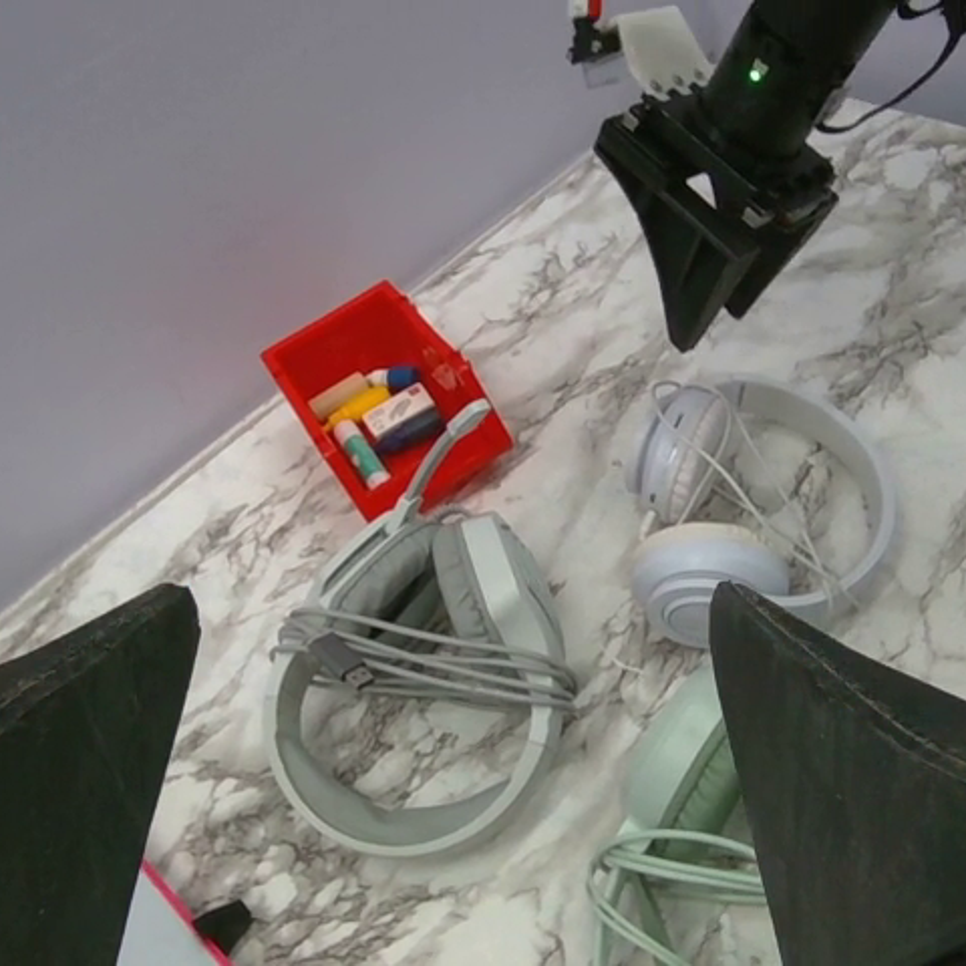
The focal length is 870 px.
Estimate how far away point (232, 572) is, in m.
0.667
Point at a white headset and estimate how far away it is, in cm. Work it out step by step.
Location: (695, 554)
Endpoints: (651, 516), (896, 503)
Span in the image = √((896 − 651)² + (516 − 503)²) = 245 px
Actual span ≈ 15.0 cm
Depth = focal length × actual span / span in the image = 870 × 15.0 / 245 = 53.3 cm
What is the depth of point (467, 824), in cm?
46.2
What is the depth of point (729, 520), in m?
0.582
